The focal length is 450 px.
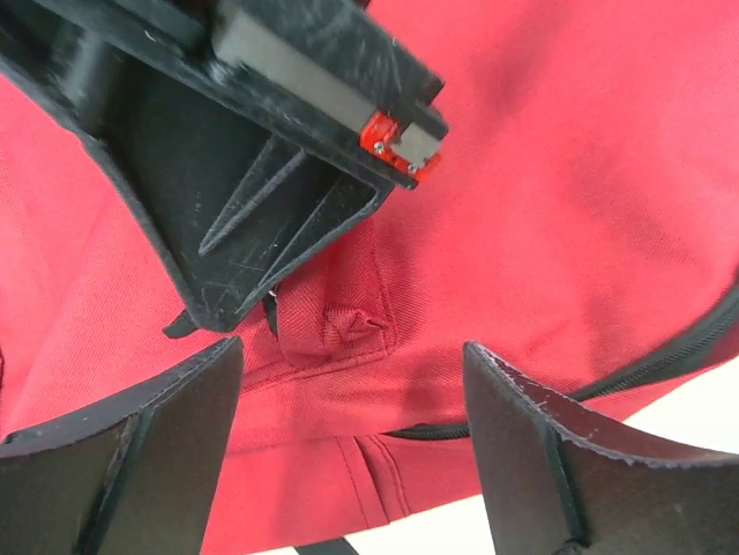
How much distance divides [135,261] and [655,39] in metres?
0.23

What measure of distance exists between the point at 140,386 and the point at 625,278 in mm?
177

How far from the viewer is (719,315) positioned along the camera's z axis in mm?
177

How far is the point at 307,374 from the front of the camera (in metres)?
0.18

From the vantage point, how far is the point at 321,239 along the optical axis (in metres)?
0.12

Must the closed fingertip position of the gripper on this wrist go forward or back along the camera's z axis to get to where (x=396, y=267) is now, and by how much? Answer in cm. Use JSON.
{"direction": "forward", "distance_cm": 3.7}

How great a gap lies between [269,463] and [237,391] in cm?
7.4

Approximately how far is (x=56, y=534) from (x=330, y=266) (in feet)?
0.38

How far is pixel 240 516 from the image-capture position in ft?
0.68

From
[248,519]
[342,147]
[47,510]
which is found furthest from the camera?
[248,519]

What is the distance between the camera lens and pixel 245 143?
10.2 cm

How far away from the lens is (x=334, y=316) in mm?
167

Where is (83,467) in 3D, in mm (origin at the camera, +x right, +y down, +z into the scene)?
(-45, 29, 69)

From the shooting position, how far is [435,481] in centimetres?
20.4

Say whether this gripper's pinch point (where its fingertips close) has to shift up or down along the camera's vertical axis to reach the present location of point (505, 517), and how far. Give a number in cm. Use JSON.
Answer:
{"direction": "down", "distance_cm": 3.0}

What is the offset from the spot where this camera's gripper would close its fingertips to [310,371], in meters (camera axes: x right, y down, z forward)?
(-0.019, 0.013, 0.036)

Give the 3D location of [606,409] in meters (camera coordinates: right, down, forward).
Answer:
(0.096, 0.054, 0.186)

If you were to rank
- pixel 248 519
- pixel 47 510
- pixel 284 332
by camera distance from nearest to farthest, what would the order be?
pixel 47 510 → pixel 284 332 → pixel 248 519

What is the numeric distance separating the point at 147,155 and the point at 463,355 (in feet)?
0.40

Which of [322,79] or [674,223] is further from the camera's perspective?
[674,223]

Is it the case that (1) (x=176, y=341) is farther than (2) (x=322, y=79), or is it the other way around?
(1) (x=176, y=341)

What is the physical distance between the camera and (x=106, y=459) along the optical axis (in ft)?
0.25

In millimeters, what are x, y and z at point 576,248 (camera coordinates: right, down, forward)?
(83, -14, 186)

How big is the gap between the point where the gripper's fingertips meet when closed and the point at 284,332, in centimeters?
2.9

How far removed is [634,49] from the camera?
0.577ft

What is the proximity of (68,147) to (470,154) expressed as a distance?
0.642 feet

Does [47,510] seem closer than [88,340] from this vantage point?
Yes
